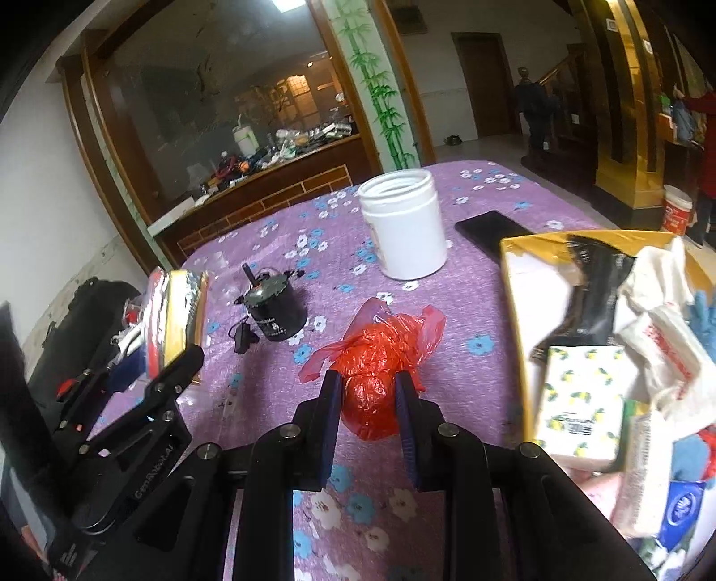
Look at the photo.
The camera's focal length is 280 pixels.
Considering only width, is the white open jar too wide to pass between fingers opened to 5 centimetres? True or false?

true

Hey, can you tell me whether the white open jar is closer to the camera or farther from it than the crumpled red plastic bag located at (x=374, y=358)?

farther

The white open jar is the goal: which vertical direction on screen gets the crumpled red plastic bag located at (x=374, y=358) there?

up

